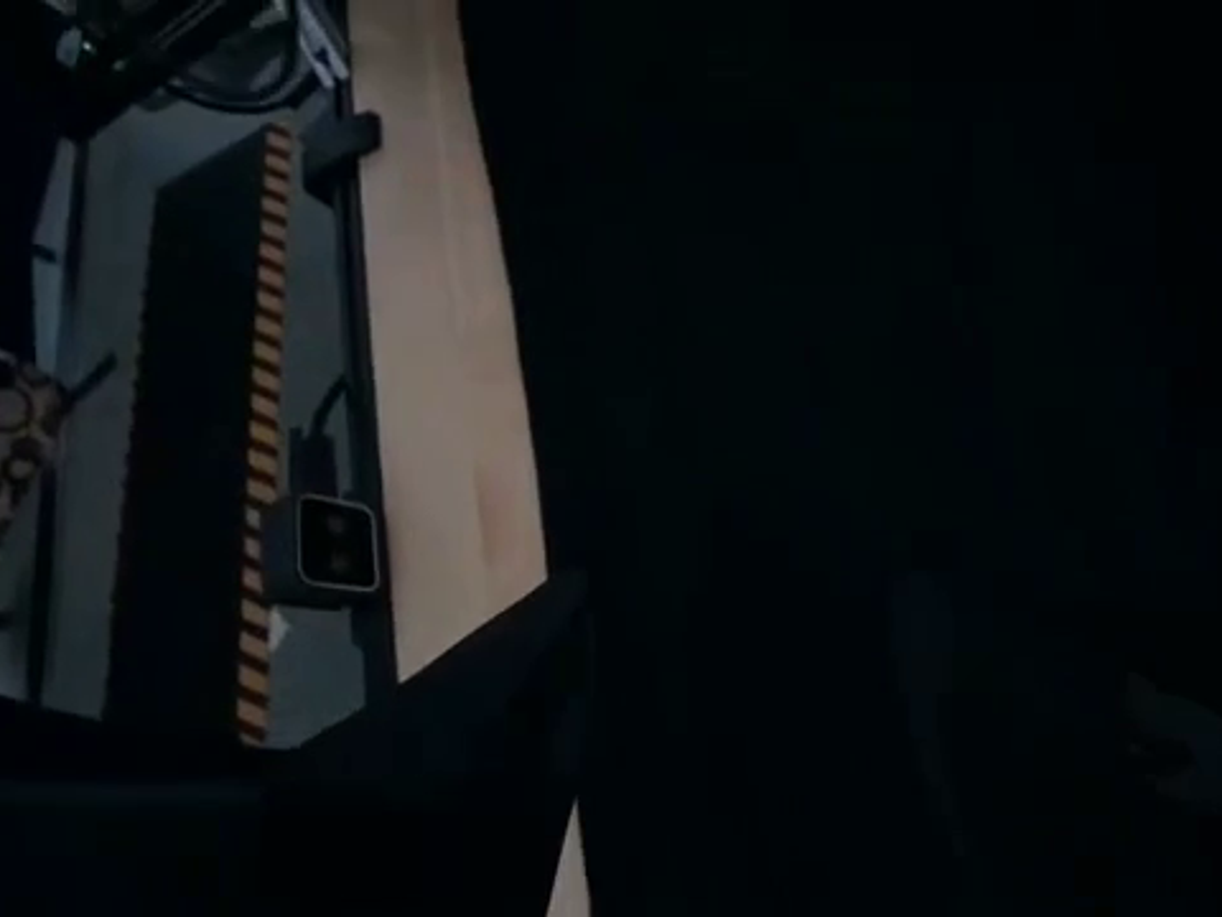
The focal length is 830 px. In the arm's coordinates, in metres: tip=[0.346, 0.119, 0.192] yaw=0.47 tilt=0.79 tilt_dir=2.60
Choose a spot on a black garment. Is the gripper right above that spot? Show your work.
Black garment: at (1001, 383)
Where the gripper would land: (986, 665)
Gap right in the image ≈ 0.015 m
Gap up in the image ≈ 0.100 m
Image right, in the arm's axes = (cos(yaw), sin(yaw)) = (cos(0.47), sin(0.47)) = (0.892, 0.453)
Image up, in the arm's axes = (-sin(yaw), cos(yaw)) = (-0.453, 0.892)
Move = gap right * image right + gap up * image up = 0.015 * (0.892, 0.453) + 0.100 * (-0.453, 0.892) = (-0.032, 0.096) m
New position = tip + move = (0.346, 0.119) + (-0.032, 0.096) = (0.314, 0.215) m
Length of the move = sqrt((-0.032)^2 + 0.096^2) = 0.101 m
Lined up (within 0.02 m)? 0.101 >= 0.02, so no
